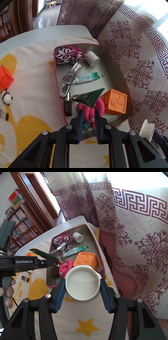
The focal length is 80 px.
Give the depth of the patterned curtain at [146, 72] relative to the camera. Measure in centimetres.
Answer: 19.9 cm
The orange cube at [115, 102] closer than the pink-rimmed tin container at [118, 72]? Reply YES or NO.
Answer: YES
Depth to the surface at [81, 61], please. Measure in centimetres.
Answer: 26.3 cm
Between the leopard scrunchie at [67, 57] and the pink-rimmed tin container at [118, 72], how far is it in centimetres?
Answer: 15.8 cm
